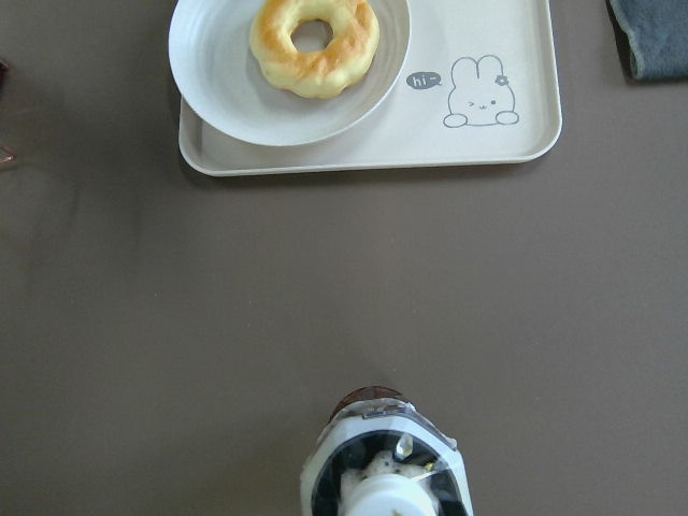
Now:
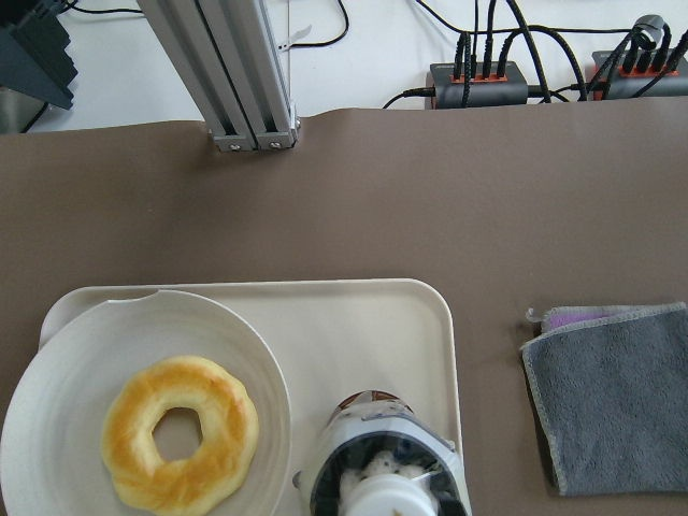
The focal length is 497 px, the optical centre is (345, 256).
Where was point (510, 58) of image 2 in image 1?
out of view
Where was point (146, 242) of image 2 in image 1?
out of view
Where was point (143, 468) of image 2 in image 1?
[288, 50]
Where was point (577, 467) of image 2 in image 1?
[654, 50]
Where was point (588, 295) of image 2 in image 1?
out of view
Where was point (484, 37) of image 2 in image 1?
out of view
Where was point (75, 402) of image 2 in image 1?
[220, 31]
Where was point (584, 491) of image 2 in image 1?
[659, 69]
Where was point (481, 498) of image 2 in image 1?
[568, 87]
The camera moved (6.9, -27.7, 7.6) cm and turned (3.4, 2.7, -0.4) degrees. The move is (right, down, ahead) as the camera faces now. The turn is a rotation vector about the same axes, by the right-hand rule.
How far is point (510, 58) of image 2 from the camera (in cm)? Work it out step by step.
In image 1: out of view, so can't triangulate
Estimated depth ≈ 53.3 cm
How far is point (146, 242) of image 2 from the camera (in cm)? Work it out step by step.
In image 1: out of view, so can't triangulate
Estimated depth ≈ 39.8 cm
